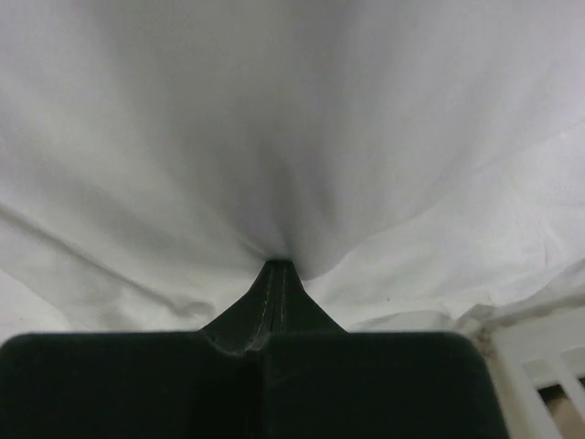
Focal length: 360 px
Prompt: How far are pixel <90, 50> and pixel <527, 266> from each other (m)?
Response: It comes to 0.201 meters.

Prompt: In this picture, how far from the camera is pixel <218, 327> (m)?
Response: About 0.081 meters from the camera.

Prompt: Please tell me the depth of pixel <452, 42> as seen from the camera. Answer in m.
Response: Looks like 0.092 meters.

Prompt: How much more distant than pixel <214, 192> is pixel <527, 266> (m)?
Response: I'd say 0.059 meters.

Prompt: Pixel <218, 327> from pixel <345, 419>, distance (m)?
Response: approx 0.056 meters

